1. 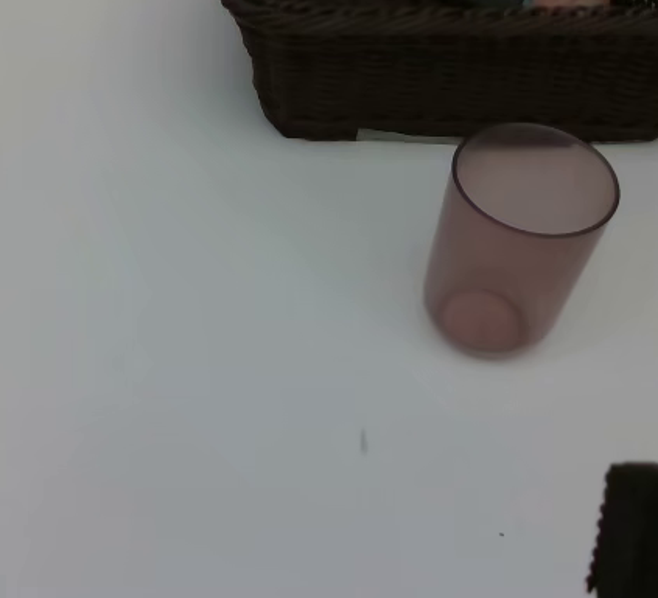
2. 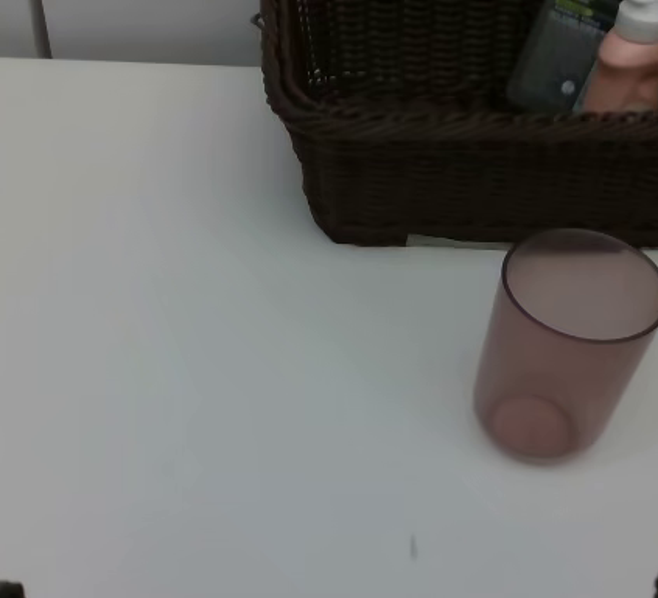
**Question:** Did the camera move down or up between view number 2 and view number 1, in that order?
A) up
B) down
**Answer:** B)

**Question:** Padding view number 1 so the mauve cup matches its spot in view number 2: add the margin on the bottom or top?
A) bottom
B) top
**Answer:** B)

